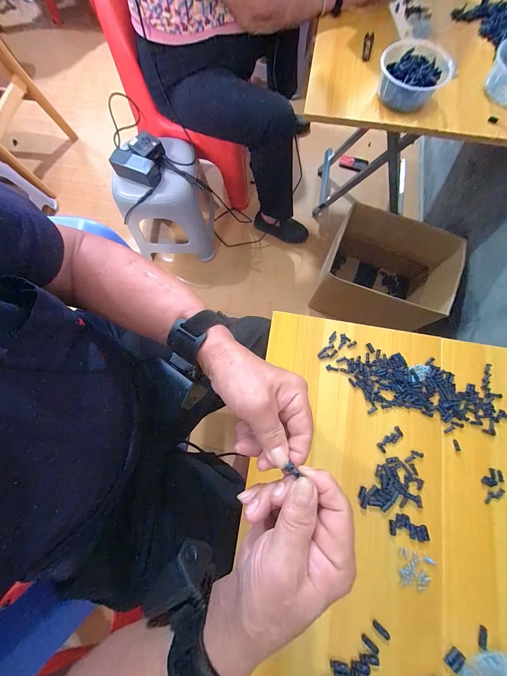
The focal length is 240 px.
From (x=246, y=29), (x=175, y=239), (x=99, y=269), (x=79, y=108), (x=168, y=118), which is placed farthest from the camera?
(x=79, y=108)

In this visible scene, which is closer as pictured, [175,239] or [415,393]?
[415,393]

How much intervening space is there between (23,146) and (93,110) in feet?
1.355

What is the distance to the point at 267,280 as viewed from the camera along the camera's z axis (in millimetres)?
1027

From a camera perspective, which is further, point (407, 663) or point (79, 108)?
point (79, 108)

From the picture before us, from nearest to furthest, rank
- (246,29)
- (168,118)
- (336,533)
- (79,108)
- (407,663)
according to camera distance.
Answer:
(336,533) → (407,663) → (246,29) → (168,118) → (79,108)

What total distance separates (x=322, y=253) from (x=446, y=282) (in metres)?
0.470

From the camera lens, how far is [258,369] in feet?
0.722

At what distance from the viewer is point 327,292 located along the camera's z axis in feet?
2.544

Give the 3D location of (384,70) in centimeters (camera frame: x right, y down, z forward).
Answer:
(27.9, -56.9, 51.6)

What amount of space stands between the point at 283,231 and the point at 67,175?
3.796 ft

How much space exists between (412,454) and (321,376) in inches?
7.02

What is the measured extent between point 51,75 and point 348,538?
2372mm

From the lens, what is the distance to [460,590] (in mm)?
336

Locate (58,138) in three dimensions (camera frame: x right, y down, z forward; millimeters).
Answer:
(-1021, -1044, 1269)

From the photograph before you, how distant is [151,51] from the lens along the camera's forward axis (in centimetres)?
69.5

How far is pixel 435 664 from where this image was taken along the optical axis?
0.315 m

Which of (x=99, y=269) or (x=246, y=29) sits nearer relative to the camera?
(x=99, y=269)

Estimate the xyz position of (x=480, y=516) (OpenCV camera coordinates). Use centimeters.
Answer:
(33.5, 26.4, 35.9)

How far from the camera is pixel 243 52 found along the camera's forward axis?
676mm

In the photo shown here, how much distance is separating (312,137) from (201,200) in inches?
31.55

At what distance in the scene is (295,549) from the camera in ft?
0.539

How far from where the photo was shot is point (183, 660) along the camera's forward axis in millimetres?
176
